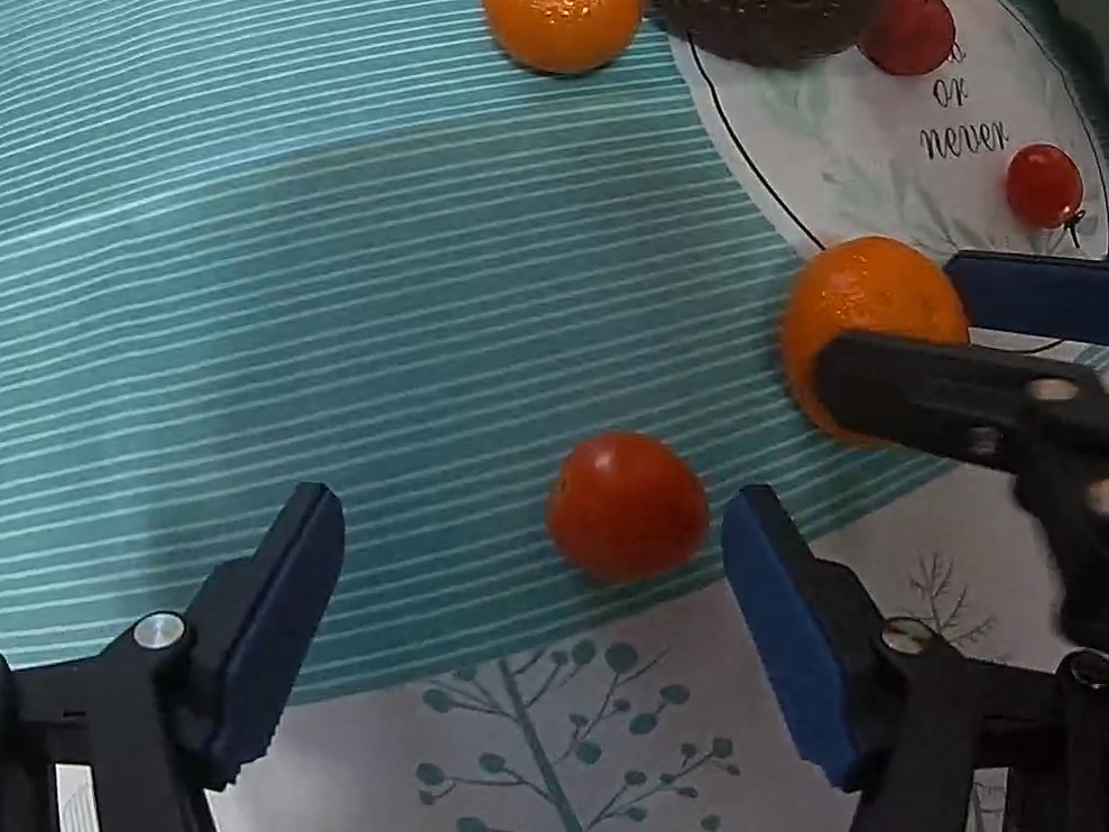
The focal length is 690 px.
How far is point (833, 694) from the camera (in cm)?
6.7
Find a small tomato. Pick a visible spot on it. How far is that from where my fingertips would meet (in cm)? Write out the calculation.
Where the fingertips would meet: pixel (523, 499), depth ≈ 13.1 cm
Small tomato: pixel (628, 506), depth ≈ 11.9 cm
Forward = object depth − fingertip depth = 11.9 − 13.1 = -1.2 cm
Right of the fingertips ≈ 1.9 cm
Down from the fingertips ≈ -0.2 cm
Straight-line distance = √(forward² + right² + down²) = √((-1.2)² + 1.9² + (-0.2)²) = 2.3 cm
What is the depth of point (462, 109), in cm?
16.7
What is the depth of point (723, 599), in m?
0.14
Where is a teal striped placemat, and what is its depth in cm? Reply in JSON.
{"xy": [79, 257], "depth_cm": 14.1}
